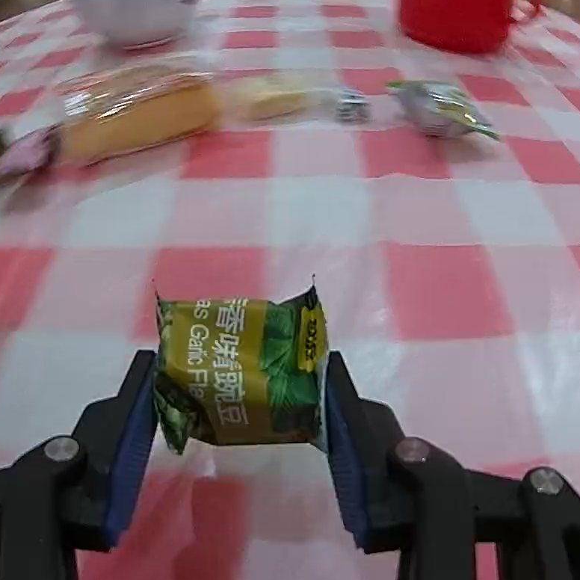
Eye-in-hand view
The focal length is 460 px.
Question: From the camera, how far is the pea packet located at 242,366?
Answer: ~11.0 centimetres

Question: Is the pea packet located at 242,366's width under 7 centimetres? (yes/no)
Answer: yes

